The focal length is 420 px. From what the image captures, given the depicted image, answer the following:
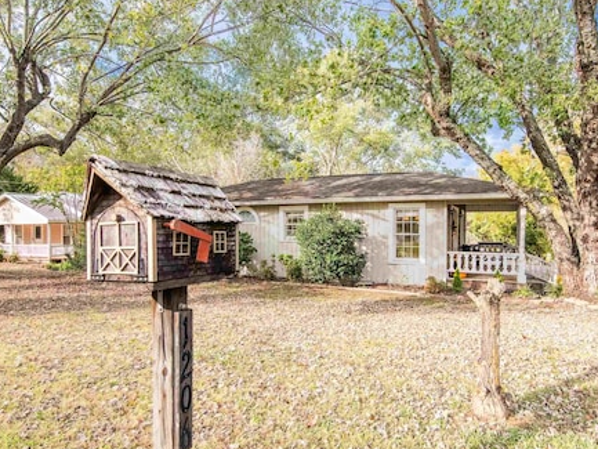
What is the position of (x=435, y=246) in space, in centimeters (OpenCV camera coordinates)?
(419, 68, 1254)

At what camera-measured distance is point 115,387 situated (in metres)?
4.95

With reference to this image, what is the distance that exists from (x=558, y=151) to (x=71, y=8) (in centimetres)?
2025

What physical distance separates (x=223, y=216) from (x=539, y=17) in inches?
458

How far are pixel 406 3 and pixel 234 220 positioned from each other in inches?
351

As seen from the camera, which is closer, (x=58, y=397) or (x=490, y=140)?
(x=58, y=397)

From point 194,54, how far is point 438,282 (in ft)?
33.1

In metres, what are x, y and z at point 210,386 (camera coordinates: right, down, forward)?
(-1.03, 1.91, 4.99)

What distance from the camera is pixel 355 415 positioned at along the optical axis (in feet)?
13.7

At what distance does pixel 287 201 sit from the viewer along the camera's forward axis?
1446 centimetres

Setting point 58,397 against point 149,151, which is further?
point 149,151

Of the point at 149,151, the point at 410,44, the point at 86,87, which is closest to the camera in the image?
the point at 410,44

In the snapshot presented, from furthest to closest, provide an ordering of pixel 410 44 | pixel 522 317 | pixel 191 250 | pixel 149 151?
pixel 149 151 → pixel 410 44 → pixel 522 317 → pixel 191 250

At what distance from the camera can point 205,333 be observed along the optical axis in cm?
734

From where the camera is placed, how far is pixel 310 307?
32.0ft

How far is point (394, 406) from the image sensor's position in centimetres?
435

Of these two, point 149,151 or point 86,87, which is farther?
point 149,151

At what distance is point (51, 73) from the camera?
14169 mm

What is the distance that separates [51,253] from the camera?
72.4ft

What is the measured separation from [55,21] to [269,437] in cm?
1307

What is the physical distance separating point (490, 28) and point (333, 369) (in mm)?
8794

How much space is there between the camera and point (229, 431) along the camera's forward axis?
3.93m

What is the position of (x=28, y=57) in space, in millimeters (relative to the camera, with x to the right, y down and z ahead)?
(-7605, -4706, 12455)
